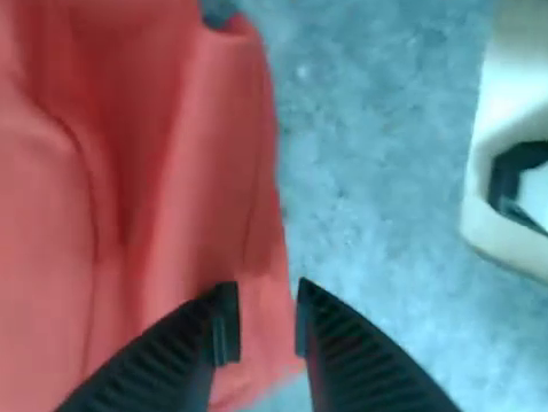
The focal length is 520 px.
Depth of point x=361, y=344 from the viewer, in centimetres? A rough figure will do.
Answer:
11 centimetres
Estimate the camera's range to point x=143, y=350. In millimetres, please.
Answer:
106 millimetres
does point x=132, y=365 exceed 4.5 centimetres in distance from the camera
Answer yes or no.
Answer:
yes
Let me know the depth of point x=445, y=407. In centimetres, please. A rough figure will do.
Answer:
9 centimetres
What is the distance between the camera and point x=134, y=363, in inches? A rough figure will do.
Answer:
4 inches
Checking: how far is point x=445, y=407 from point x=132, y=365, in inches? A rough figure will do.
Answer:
2 inches
